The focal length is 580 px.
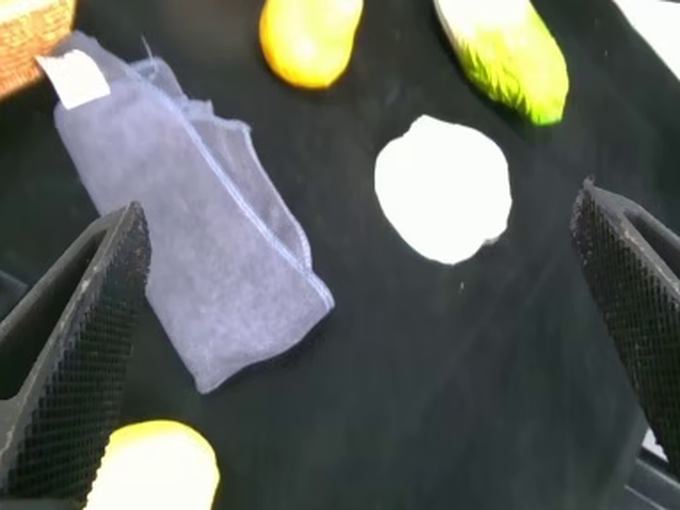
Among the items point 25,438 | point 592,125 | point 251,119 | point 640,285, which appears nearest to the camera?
point 25,438

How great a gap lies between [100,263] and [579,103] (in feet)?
1.93

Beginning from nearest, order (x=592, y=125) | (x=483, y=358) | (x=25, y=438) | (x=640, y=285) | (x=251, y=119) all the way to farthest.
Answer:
(x=25, y=438), (x=640, y=285), (x=251, y=119), (x=483, y=358), (x=592, y=125)

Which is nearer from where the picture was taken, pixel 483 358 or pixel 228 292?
pixel 228 292

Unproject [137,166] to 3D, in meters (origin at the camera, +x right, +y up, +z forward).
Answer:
(-0.109, 0.048, 0.302)

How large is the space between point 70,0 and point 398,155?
23.6 centimetres

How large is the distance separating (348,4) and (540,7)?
0.34 meters

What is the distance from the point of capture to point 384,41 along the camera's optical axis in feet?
1.57

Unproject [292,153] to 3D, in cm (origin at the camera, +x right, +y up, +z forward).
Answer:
(-3.3, 6.9, 38.6)

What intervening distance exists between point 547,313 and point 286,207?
22.7cm

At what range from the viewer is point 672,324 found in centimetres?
9.2

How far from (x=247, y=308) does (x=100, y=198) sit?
0.10 metres

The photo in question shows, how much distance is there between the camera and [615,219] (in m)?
0.11

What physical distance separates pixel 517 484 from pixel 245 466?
0.619 ft

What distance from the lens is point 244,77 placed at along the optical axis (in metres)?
0.39

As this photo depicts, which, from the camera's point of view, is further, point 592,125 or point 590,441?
point 592,125

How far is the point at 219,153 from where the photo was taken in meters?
0.34

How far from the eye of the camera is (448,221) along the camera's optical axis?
1.372ft

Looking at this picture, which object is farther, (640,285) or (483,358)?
(483,358)

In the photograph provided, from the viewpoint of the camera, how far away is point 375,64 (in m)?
0.46

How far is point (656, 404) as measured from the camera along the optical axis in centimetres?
9.9

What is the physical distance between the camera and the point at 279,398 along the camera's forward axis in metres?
0.32

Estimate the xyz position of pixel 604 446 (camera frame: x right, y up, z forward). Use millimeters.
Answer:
(194, -141, 435)
